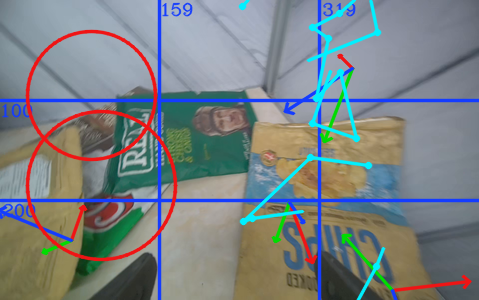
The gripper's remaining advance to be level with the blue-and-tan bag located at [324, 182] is 14.3 centimeters.
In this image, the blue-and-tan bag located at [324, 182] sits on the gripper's right.
